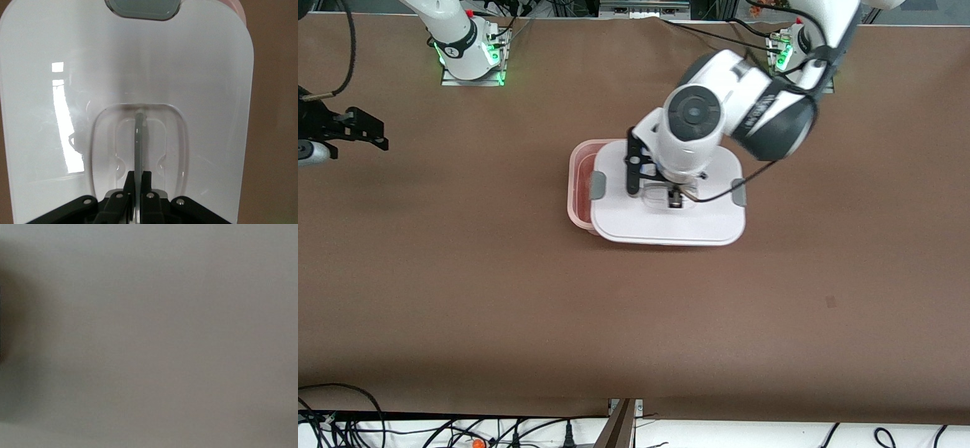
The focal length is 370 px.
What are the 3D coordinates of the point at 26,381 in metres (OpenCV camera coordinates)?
(-0.194, 0.073, 0.632)

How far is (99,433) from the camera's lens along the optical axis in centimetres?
62.1

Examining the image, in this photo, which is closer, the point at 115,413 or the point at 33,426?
the point at 115,413

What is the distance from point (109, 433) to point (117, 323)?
0.182 meters

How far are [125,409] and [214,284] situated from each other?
244 millimetres

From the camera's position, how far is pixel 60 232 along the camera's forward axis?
22.39 inches

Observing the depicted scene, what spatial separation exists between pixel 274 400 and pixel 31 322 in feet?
1.289

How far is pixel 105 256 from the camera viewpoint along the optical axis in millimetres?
560

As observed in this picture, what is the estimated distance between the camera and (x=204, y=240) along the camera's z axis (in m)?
0.521

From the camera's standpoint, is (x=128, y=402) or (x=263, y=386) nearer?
(x=263, y=386)

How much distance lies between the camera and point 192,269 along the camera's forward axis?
1.749 feet

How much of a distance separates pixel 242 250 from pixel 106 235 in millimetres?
197

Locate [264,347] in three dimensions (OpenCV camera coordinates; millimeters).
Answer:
(170, 17, 530)

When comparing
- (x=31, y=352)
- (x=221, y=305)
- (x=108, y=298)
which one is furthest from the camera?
(x=31, y=352)

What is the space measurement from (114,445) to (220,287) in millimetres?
310

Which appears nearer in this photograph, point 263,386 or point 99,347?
point 263,386

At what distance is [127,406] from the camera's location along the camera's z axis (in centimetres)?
60.0

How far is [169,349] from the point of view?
56.5 cm

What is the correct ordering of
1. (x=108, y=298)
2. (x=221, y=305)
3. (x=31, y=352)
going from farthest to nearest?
(x=31, y=352)
(x=108, y=298)
(x=221, y=305)

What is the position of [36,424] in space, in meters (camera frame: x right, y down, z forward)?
(-0.182, 0.146, 0.644)

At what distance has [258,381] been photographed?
54.2 cm

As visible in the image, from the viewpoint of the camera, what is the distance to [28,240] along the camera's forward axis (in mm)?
582

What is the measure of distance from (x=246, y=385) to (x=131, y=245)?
10.49 inches
